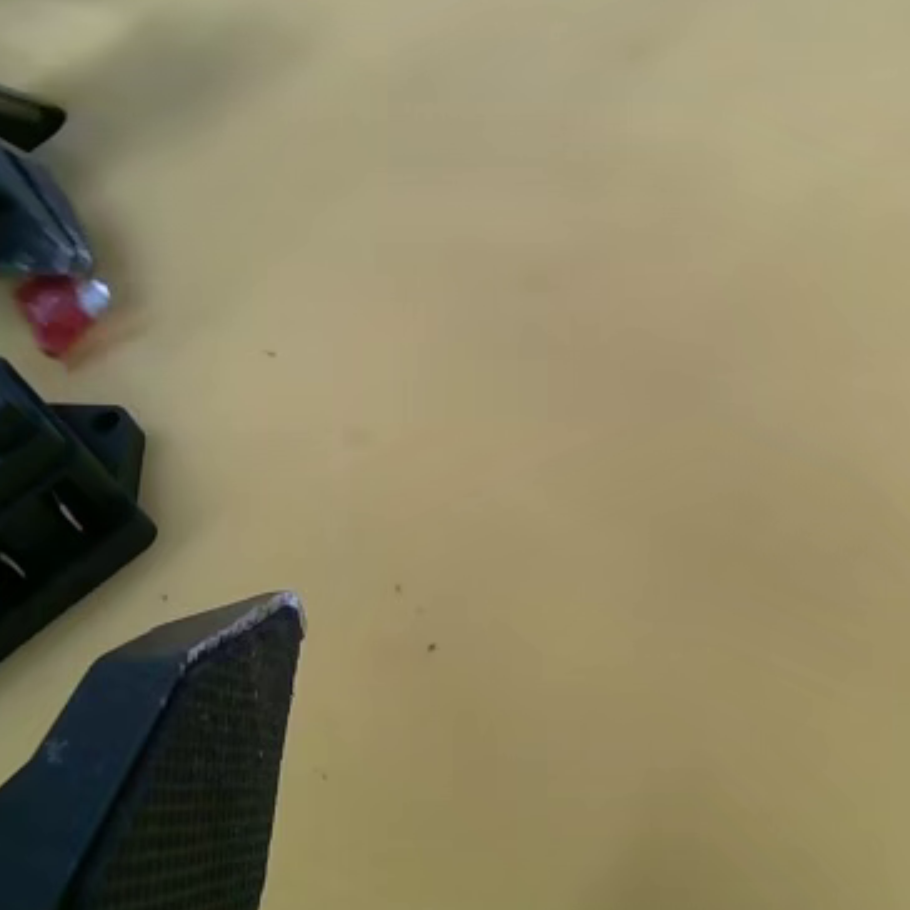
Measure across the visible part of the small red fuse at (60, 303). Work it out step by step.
True span ≈ 1.7 cm
Edge pixels: (36, 279), (89, 332)
Span in pixels = √((89 - 36)² + (332 - 279)²) = 75 px
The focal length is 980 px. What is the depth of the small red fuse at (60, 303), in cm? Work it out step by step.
Depth = focal length · true span / span in pixels = 980 · 1.7 / 75 = 22.2 cm
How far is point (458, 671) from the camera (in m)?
0.157
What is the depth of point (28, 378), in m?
0.213
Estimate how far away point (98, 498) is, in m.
0.173
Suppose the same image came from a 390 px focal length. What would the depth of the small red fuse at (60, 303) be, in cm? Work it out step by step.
Depth = focal length · true span / span in pixels = 390 · 1.7 / 75 = 8.8 cm
